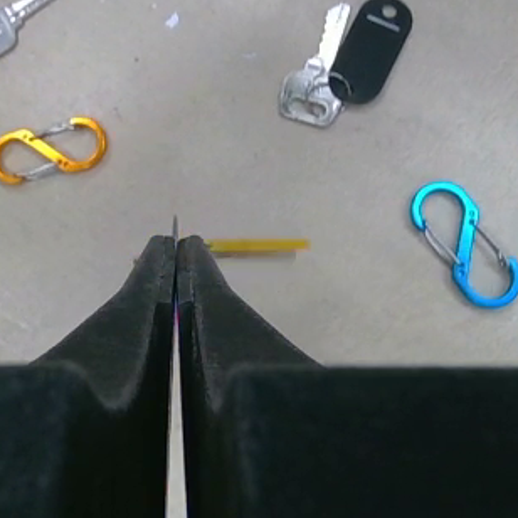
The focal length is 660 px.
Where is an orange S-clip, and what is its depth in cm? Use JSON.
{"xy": [63, 163], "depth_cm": 27.8}
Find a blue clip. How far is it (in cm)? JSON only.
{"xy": [459, 259], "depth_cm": 24.5}
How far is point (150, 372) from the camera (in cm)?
7.6
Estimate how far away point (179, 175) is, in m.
0.27
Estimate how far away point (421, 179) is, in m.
0.26
